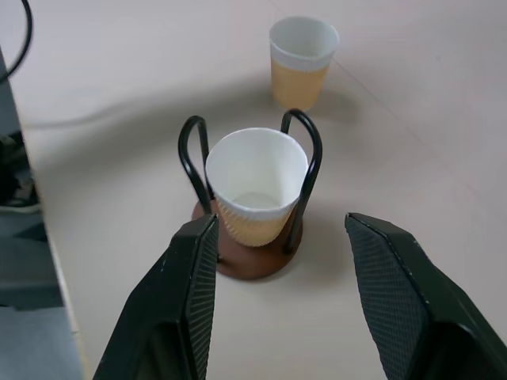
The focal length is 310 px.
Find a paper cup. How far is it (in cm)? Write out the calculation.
Position in the image: (303, 41)
Opposite edges: (271, 63), (329, 63)
Apparent size = 329 − 271 = 58 px
Real size ≈ 6.0 cm
Distance = focal length × real size ÷ apparent size = 310 × 6.0 ÷ 58 = 32.1 cm
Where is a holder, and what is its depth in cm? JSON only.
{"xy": [240, 261], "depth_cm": 27.7}
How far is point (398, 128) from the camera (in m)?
0.372
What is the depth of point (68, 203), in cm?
31.3
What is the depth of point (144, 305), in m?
0.063
